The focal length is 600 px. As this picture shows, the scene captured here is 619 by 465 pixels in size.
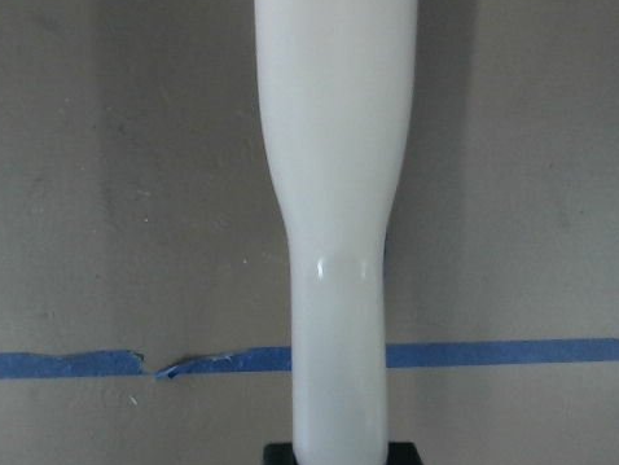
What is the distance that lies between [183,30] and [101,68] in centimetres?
2.8

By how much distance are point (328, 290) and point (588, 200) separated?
0.136m

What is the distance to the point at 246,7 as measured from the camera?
19.3 cm

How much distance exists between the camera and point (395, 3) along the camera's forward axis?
134 millimetres

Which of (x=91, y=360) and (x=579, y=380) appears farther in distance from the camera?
(x=579, y=380)

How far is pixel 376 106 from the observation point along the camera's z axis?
135mm

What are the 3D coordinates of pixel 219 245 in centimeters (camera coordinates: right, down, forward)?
(-3.1, 0.5, 20.9)

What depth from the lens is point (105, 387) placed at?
21.4 cm

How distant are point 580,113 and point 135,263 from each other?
6.51 inches

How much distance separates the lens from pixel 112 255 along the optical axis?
0.204 metres

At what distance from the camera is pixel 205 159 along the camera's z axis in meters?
0.202

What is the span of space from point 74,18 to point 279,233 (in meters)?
0.094

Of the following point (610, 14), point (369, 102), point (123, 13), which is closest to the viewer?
point (369, 102)

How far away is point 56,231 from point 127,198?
0.026m

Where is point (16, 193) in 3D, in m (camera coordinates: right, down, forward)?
(-0.096, -0.013, 0.196)

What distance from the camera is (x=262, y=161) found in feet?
0.670

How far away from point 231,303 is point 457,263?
0.084 m

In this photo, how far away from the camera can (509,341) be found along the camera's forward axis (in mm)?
232

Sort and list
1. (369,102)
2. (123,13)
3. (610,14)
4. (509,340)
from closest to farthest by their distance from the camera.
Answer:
(369,102) → (123,13) → (610,14) → (509,340)

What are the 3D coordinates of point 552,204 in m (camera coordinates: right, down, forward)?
(0.089, -0.010, 0.222)

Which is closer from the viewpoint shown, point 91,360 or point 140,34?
point 140,34

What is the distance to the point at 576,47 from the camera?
210 mm

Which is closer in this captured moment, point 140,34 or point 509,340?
point 140,34
